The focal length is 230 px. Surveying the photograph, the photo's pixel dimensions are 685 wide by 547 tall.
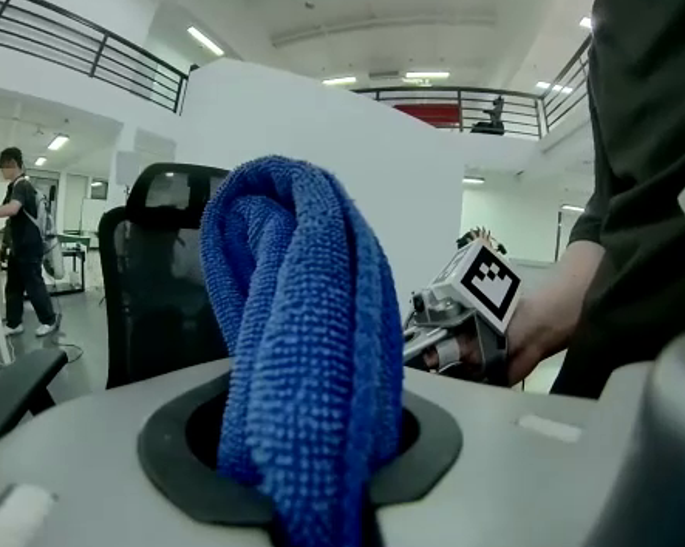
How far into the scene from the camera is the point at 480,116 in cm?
335.8

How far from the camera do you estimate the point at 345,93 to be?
2.100 meters

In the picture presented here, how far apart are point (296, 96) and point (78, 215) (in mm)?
7497

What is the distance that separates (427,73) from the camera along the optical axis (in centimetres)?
500.6

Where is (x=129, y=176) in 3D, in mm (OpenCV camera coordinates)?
(-2345, -1038, 1765)

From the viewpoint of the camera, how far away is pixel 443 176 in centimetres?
208.6

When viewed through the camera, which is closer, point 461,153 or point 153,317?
point 153,317

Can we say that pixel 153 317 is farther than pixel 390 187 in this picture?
No

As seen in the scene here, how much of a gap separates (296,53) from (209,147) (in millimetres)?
4778

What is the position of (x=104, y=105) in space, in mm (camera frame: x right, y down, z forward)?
(-2918, -2077, 1489)

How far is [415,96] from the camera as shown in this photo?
3.520 meters

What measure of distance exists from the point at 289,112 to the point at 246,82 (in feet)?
3.079

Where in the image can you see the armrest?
(17, 390)

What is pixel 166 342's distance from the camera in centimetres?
48.9

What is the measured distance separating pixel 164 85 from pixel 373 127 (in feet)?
11.198

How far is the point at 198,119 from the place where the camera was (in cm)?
256.4

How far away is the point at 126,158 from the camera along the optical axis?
1654mm

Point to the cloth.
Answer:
[306, 348]

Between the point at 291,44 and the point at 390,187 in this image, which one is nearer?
the point at 390,187
